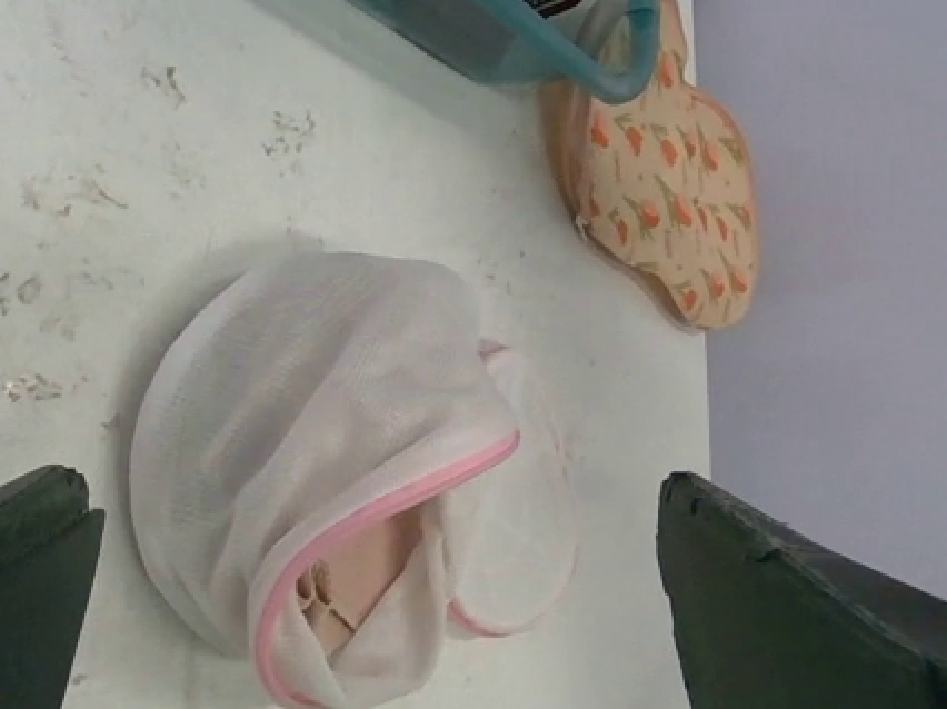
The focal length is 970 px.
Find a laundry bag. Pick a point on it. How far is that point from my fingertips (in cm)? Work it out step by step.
Where the fingertips would meet: pixel (370, 488), depth ≈ 14.9 cm
Laundry bag: pixel (347, 487), depth ≈ 28.9 cm
Forward = object depth − fingertip depth = 28.9 − 14.9 = 14.0 cm
Right of the fingertips ≈ -1.2 cm
Down from the fingertips ≈ 1.6 cm
Total distance = √(forward² + right² + down²) = √(14.0² + (-1.2)² + 1.6²) = 14.1 cm
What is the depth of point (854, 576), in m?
0.10
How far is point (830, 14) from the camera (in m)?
0.84
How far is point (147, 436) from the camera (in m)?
0.33
